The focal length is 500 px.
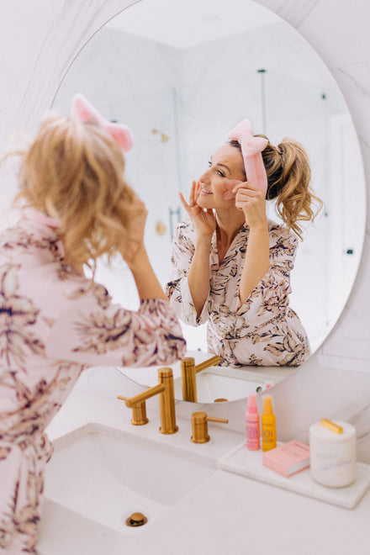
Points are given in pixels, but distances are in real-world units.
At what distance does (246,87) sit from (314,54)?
0.14 meters

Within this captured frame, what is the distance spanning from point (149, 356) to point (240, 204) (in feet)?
1.31

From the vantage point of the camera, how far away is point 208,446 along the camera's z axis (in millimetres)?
1104

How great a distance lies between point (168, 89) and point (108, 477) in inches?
36.9

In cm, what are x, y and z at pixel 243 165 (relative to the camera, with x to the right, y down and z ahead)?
(12, -23, 101)

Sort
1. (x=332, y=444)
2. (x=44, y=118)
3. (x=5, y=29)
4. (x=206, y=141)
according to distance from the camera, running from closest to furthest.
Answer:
(x=44, y=118)
(x=332, y=444)
(x=206, y=141)
(x=5, y=29)

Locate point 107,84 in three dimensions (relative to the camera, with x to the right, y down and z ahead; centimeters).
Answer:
(-19, -48, 125)

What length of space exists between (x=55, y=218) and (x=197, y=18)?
0.60 meters

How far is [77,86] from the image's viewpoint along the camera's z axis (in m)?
1.29

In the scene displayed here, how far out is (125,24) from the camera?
3.88 feet

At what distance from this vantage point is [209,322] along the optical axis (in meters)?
1.14

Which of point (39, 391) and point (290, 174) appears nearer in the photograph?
point (39, 391)

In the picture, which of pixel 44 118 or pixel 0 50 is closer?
pixel 44 118

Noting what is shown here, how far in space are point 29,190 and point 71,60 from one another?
2.36 feet

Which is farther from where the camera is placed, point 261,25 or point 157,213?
point 157,213

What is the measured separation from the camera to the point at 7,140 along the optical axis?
1.55 meters

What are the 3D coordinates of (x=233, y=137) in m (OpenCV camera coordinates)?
(0.10, -0.29, 1.02)

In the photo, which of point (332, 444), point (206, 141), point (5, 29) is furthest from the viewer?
point (5, 29)

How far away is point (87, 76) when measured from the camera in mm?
1275

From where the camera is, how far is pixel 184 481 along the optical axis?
1.12 m

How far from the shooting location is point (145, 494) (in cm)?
118

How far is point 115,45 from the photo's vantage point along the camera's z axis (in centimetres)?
122

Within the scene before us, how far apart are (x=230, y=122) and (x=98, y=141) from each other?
1.35 ft
